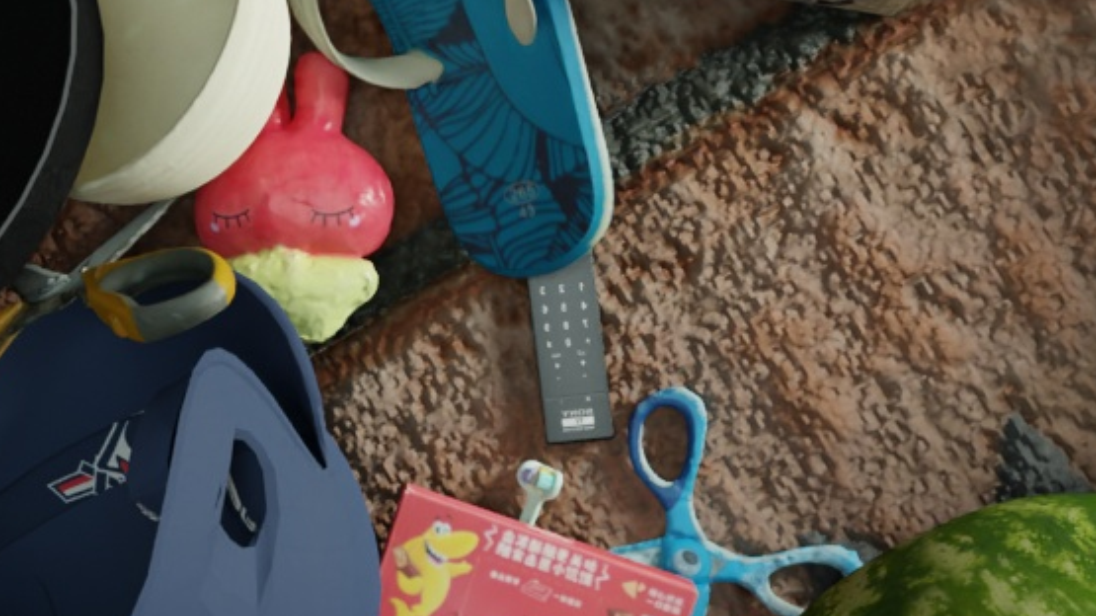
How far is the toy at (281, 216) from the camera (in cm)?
81.1
